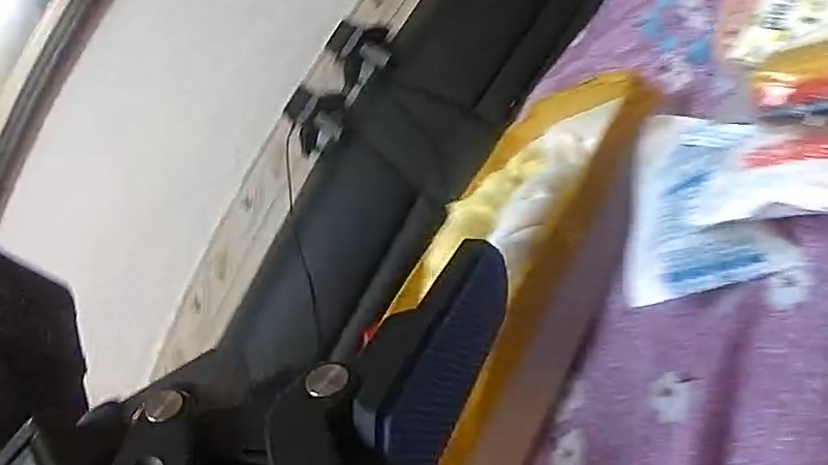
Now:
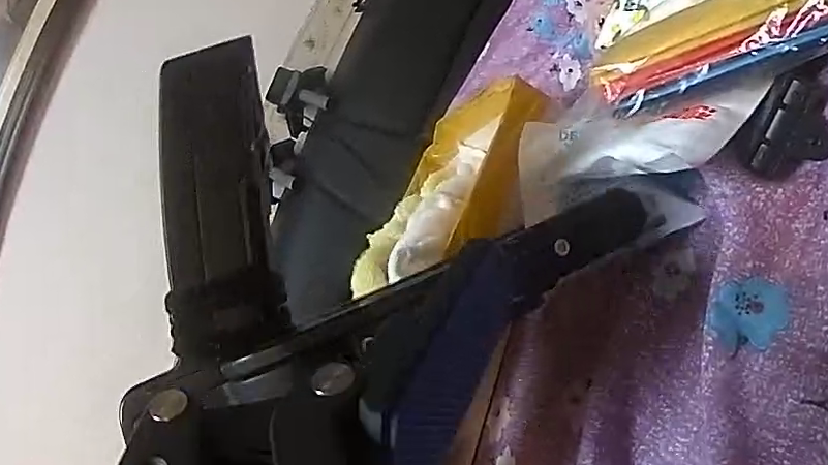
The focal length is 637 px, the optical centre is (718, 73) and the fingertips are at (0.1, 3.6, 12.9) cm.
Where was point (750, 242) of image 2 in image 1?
out of view
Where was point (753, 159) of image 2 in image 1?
out of view
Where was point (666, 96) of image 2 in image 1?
[812, 115]
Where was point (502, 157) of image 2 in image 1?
[611, 149]
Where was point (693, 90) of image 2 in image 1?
out of view
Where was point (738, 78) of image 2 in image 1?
out of view
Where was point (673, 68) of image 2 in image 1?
[821, 90]
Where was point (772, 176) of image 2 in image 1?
out of view
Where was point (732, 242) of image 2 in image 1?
out of view
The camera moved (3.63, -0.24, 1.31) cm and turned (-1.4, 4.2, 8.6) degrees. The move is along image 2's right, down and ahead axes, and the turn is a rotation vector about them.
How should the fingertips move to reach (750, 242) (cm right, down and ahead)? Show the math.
Same point in image 1: out of view, so can't triangulate
Estimated depth ~ 18.4 cm
Right of the camera = (x - centre x) * depth / focal length = (750 - 718) * 18.4 / 637 = 0.9 cm
Down from the camera = (y - centre y) * depth / focal length = (242 - 73) * 18.4 / 637 = 4.9 cm
From the fingertips = (right, down, depth) - fingertips = (0.9, 4.9, 18.4) - (0.1, 3.6, 12.9) = (0.8, 1.3, 5.5) cm
If I closed now, would that point be between the fingertips? no
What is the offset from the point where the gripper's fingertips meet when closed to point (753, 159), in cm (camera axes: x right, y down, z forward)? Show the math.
Same point in image 1: out of view, so can't triangulate
Estimated depth ~ 19.2 cm
Right of the camera = (x - centre x) * depth / focal length = (753 - 718) * 19.2 / 637 = 1.1 cm
Down from the camera = (y - centre y) * depth / focal length = (159 - 73) * 19.2 / 637 = 2.6 cm
From the fingertips = (right, down, depth) - fingertips = (1.1, 2.6, 19.2) - (0.1, 3.6, 12.9) = (1.0, -1.0, 6.3) cm
If I closed now, would that point be between the fingertips? no
